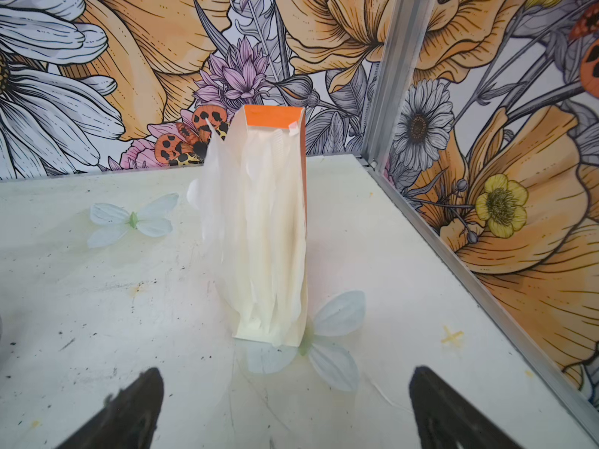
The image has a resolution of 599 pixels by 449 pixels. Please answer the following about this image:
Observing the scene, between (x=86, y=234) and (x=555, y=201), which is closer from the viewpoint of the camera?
(x=555, y=201)

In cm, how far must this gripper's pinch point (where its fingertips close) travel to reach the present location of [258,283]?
8.6

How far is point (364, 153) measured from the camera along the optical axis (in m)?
0.49

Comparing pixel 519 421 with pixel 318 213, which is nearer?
pixel 519 421

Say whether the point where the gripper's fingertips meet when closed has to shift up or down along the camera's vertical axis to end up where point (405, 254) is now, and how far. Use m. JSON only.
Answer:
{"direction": "up", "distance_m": 0.022}

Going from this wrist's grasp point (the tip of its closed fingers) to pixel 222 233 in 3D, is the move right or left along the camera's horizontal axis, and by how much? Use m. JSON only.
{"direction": "left", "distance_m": 0.045}

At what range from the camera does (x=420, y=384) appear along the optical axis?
86 mm

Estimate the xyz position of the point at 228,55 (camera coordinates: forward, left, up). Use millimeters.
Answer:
(360, 100, 220)

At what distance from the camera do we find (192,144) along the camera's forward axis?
1.371 feet

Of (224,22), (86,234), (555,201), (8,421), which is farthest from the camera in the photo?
(224,22)

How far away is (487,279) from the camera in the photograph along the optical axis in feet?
1.03

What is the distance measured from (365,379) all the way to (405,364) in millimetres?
36

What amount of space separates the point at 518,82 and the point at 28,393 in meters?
0.48

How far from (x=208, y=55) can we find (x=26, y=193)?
30.0cm

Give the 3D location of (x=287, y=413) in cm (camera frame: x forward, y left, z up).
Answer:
(16.5, 0.9, -12.0)

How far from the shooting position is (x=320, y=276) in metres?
0.25

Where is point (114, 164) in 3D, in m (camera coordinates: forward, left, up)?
(0.401, 0.302, 0.091)

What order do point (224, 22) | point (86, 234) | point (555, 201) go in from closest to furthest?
point (555, 201) < point (86, 234) < point (224, 22)

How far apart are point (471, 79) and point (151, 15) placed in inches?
15.41

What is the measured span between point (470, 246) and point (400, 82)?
0.843 ft

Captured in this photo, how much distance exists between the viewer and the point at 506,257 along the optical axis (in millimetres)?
292

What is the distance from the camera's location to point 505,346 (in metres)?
0.21

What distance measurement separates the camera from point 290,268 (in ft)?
0.55

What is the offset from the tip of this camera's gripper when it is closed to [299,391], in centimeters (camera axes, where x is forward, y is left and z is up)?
(8.4, -0.6, -5.7)

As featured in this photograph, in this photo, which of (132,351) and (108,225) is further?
(108,225)

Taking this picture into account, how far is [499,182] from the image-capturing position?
0.29 metres

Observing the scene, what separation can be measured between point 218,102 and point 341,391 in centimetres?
39.1
